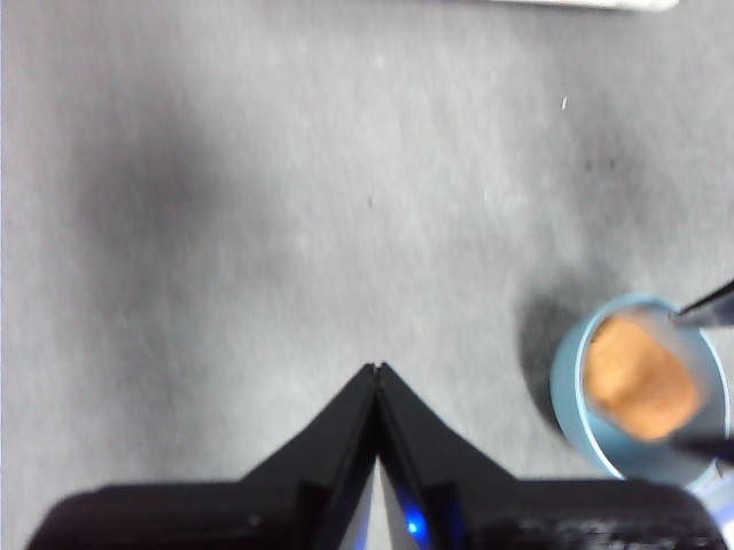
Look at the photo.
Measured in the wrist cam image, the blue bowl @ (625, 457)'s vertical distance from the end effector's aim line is 0.157 meters down.
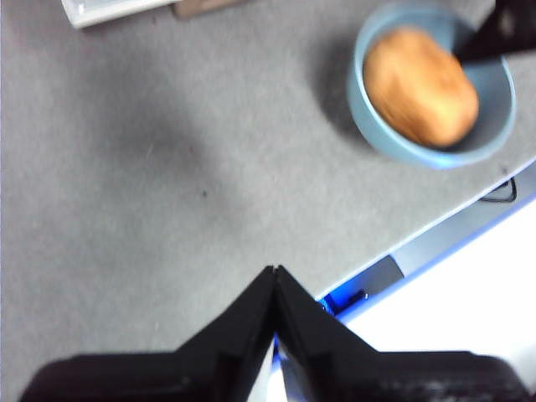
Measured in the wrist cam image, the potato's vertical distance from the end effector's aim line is 0.054 meters up.
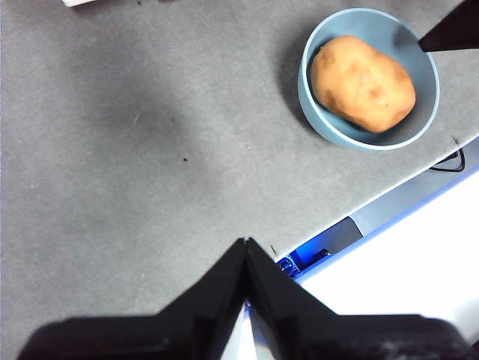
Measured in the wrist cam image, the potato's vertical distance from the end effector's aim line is 0.049 meters up.
